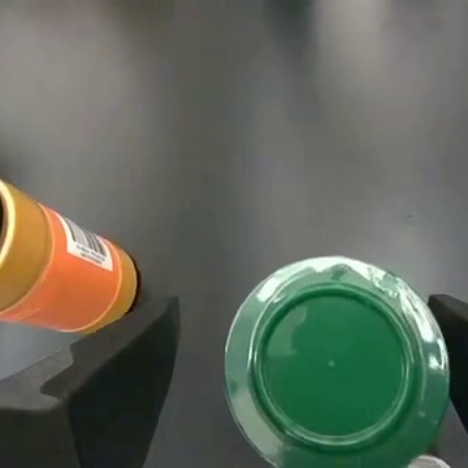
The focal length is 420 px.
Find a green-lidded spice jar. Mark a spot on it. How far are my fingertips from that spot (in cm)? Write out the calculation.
Where the fingertips would meet: pixel (305, 311), depth ≈ 11.0 cm
Green-lidded spice jar: pixel (336, 360), depth ≈ 8.2 cm
Ahead = object depth − fingertip depth = 8.2 − 11.0 = -2.8 cm
Right of the fingertips ≈ 0.4 cm
Down from the fingertips ≈ 0.5 cm
Total distance = √(ahead² + right² + down²) = √((-2.8)² + 0.4² + 0.5²) = 2.9 cm
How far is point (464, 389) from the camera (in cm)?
8.9
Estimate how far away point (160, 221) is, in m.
0.220
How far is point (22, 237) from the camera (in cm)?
13.4
